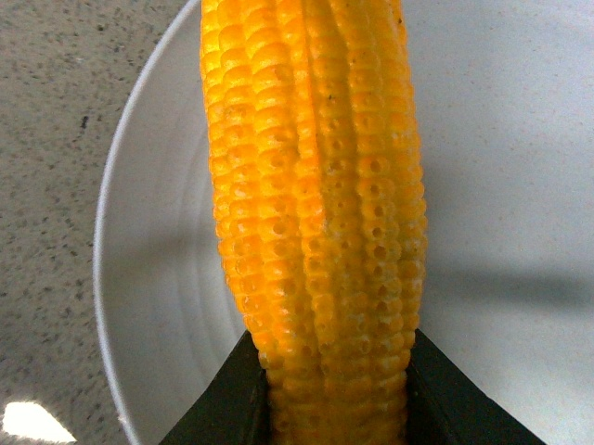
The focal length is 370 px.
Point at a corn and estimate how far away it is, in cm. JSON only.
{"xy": [316, 171], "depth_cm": 6.7}
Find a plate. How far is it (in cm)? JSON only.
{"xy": [504, 69], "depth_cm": 11.4}
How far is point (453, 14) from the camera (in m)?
0.116
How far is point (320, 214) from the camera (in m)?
0.067
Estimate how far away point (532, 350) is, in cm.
10.8
